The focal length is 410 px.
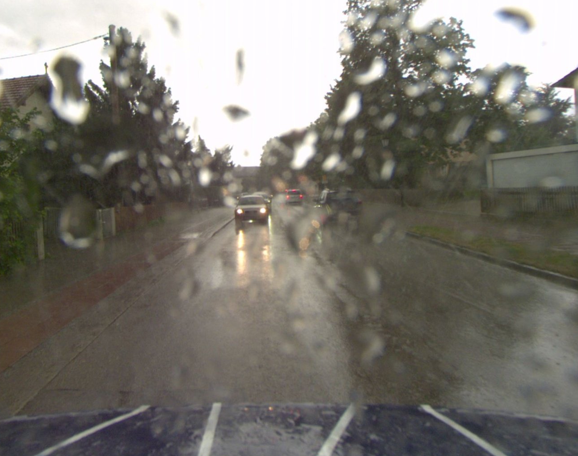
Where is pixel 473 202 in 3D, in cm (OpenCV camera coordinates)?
(1004, -155, 2515)

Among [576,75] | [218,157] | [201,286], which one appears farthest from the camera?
[218,157]

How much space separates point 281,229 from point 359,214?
3.16 m

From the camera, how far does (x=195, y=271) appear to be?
8553 millimetres

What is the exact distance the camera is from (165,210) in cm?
2194

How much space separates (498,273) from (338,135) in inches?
1214

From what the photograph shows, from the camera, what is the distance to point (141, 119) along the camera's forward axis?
20.6 m

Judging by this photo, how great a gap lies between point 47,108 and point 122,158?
8155 mm

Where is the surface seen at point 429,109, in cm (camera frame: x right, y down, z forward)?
(876, -774, 2788)

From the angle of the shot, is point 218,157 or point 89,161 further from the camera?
point 218,157

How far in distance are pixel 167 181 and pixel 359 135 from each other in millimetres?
14735

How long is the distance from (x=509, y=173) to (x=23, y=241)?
949 inches

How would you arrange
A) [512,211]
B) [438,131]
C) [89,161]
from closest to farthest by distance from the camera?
1. [89,161]
2. [512,211]
3. [438,131]

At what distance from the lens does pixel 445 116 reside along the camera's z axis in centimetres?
2729

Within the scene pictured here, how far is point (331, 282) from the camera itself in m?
7.61

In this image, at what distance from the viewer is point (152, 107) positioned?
20793 millimetres

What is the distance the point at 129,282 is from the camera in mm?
7493

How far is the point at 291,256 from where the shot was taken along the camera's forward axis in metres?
10.7

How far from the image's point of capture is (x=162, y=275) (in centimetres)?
813

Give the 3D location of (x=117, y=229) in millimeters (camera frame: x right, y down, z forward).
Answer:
(-6509, 74, 14447)

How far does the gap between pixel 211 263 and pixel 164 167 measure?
557 inches

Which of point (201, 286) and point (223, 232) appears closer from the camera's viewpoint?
point (201, 286)

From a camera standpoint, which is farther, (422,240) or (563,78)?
(563,78)
